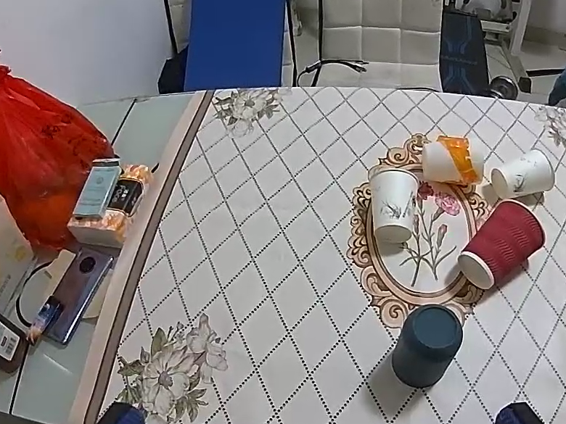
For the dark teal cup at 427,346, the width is 6.3cm.
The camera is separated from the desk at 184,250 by 63.2cm.
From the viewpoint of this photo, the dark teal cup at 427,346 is 43.4cm away.
